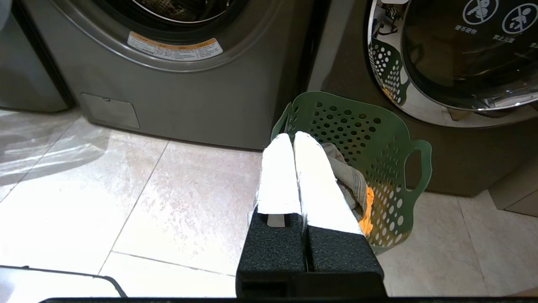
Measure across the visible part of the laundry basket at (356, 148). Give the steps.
Real span ≈ 35.8 cm
Edge pixels: (305, 92), (413, 210)
Apparent span = √((413 - 305)² + (210 - 92)²) = 160 px
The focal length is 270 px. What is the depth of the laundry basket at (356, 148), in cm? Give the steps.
Distance from the camera = focal length × real span / apparent span = 270 × 35.8 / 160 = 60.4 cm
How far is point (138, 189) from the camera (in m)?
0.802
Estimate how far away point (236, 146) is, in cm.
92.3
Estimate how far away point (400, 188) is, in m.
0.585
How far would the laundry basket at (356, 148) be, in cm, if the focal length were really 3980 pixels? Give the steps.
Distance from the camera = focal length × real span / apparent span = 3980 × 35.8 / 160 = 890.5 cm
